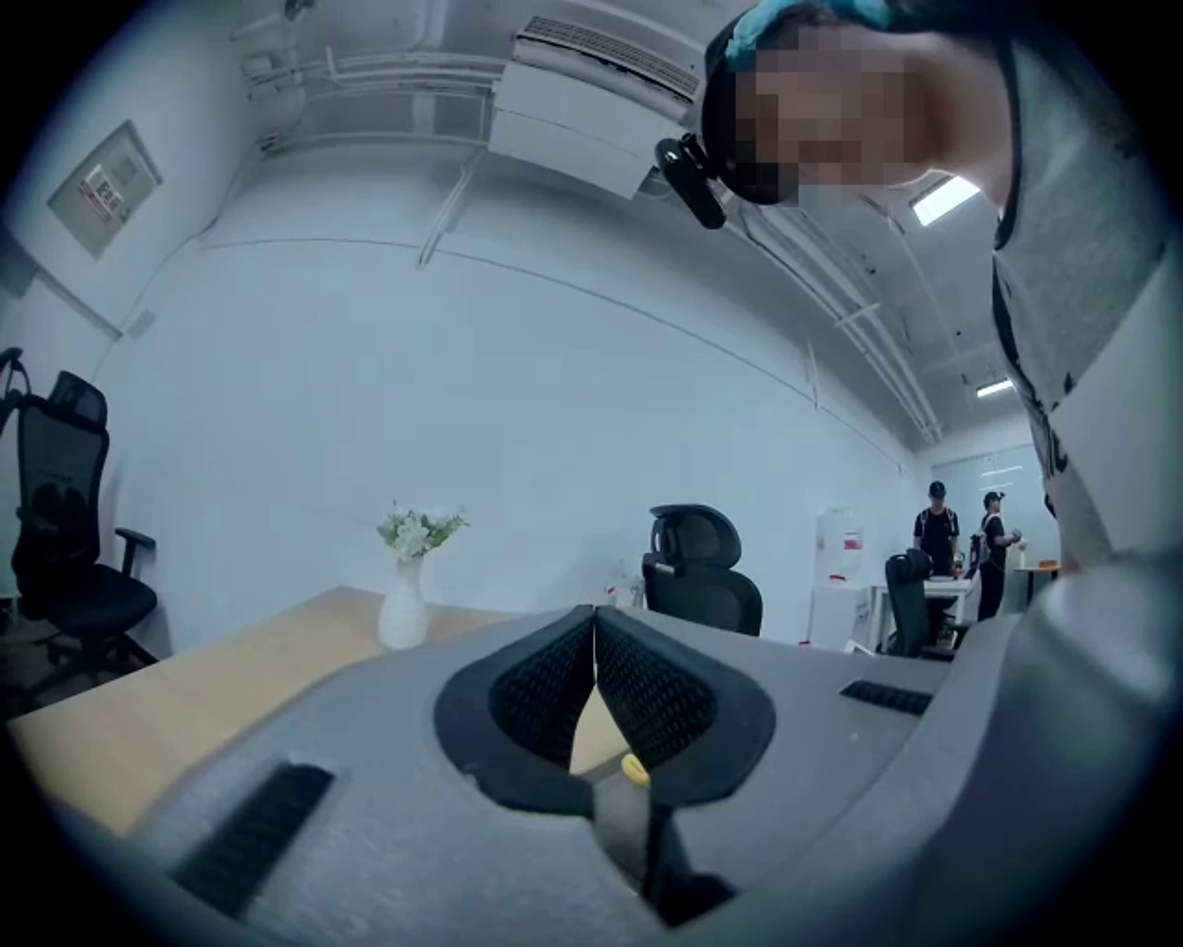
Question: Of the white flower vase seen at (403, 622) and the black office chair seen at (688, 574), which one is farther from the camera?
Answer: black office chair

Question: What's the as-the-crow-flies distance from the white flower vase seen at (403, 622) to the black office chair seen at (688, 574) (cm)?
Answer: 66.3

